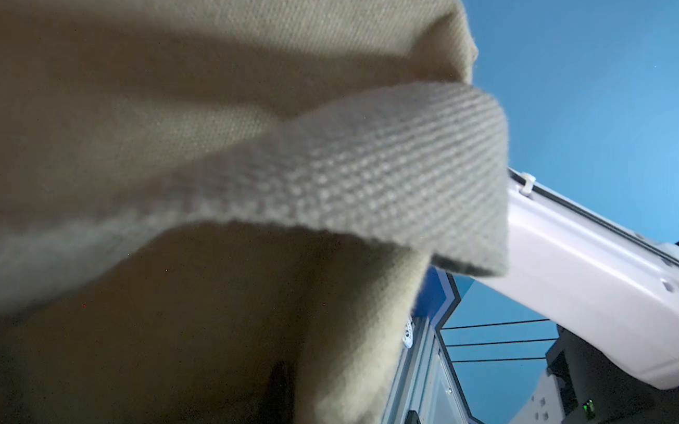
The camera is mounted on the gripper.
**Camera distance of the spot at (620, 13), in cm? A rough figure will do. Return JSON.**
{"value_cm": 51}

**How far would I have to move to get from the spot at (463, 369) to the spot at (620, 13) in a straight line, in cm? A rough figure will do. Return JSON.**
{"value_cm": 65}

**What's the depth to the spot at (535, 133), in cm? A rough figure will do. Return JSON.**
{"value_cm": 60}

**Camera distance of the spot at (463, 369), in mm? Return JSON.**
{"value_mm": 802}

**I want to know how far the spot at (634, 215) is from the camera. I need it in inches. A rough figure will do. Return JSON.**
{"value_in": 23}

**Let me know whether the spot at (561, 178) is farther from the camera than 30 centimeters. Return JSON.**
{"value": true}

